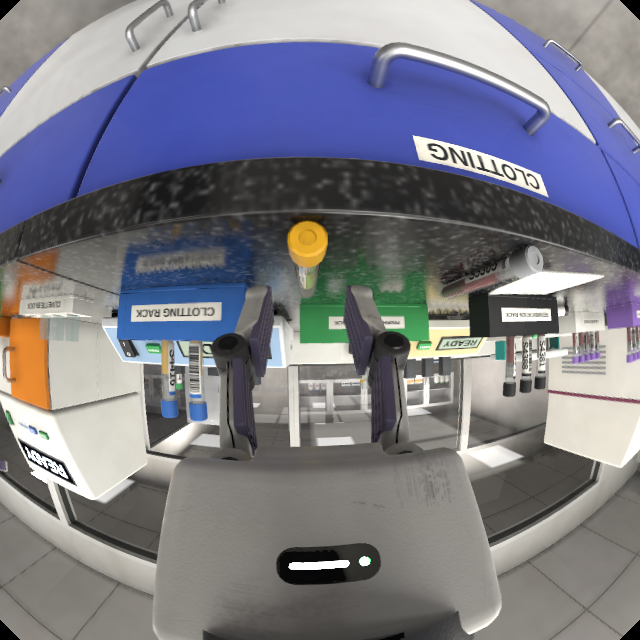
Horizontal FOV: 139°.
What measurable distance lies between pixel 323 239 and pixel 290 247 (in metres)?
0.01

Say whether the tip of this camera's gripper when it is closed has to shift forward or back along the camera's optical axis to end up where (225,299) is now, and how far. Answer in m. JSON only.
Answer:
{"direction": "forward", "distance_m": 0.057}

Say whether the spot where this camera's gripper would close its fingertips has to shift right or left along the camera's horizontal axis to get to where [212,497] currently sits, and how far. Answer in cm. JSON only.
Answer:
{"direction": "left", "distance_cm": 1.7}

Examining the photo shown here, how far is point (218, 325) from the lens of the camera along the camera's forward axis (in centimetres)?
19.2

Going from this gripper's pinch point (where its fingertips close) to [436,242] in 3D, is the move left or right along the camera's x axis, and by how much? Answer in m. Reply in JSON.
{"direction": "right", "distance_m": 0.064}

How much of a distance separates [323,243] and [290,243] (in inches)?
0.50

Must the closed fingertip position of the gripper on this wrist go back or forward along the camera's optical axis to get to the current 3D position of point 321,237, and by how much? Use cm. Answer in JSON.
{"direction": "back", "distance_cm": 3.7}

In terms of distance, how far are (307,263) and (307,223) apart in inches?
0.66

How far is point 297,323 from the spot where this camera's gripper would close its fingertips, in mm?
409

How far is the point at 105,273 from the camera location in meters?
0.14

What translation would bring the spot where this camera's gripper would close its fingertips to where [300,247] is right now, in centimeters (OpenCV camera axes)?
(-0.2, -2.7, -3.8)

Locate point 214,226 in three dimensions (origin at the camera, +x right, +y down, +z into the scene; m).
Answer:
(-0.044, -0.039, 0.100)

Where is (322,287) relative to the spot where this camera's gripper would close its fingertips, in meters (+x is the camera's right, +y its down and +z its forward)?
(0.007, -0.027, 0.084)

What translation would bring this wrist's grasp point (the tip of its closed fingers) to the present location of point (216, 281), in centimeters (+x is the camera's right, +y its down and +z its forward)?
(-7.4, -2.9, 5.4)

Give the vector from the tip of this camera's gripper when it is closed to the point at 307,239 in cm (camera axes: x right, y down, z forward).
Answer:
(0.1, -3.1, -3.6)

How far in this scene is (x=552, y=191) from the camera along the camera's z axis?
12.6 centimetres

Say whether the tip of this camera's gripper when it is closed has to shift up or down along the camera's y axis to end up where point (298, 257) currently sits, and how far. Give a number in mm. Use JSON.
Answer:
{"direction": "up", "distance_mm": 24}

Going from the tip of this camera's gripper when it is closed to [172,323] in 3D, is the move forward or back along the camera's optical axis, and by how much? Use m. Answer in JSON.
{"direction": "forward", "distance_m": 0.055}

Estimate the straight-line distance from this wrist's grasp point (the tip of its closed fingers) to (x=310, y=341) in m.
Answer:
0.16

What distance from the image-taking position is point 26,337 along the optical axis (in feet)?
1.00
